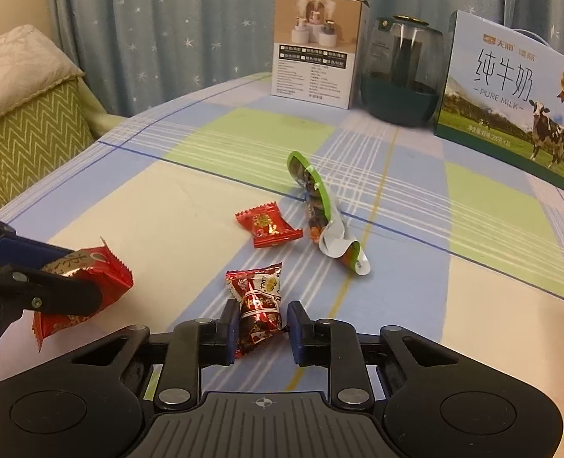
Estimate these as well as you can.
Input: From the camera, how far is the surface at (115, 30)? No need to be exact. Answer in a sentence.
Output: The surface at (115, 30) is at a depth of 82 cm.
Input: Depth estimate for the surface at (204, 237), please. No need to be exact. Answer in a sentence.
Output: Along the camera's viewing axis, the surface at (204, 237) is 22 cm out.
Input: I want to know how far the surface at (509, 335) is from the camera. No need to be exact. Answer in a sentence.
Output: Relative to the camera, the surface at (509, 335) sits at a depth of 16 cm.
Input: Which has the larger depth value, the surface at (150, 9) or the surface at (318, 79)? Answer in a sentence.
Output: When the surface at (150, 9) and the surface at (318, 79) are compared by camera distance, the farther is the surface at (150, 9).
